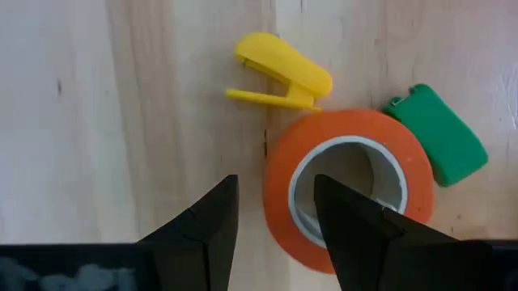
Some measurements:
**Question:** In the end effector's frame, what is the left/right and up/down move toward the orange tape roll, in centimeters? A rough figure will do.
**Answer:** right 3 cm; up 3 cm

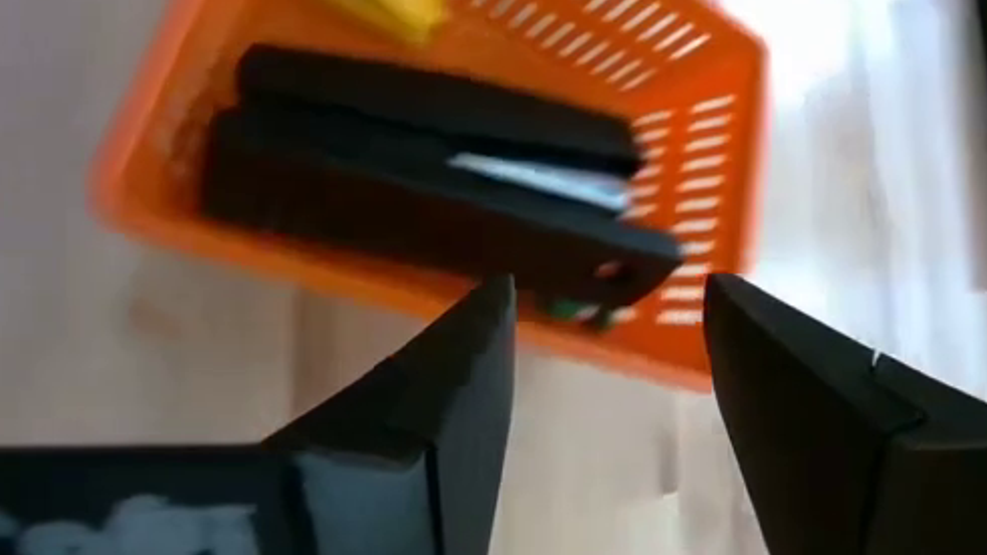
**Question:** In the end effector's frame, what is the left/right and up/down move toward the orange bin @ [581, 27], in centimeters? A rough figure will do.
**Answer:** left 1 cm; up 3 cm

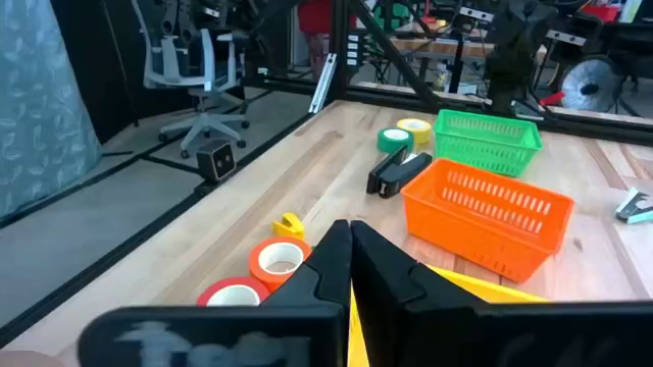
**Question:** In the end effector's frame, what is the left/right and up/down move toward the orange tape roll @ [280, 254], in centimeters? A rough figure will do.
**Answer:** left 6 cm; down 13 cm

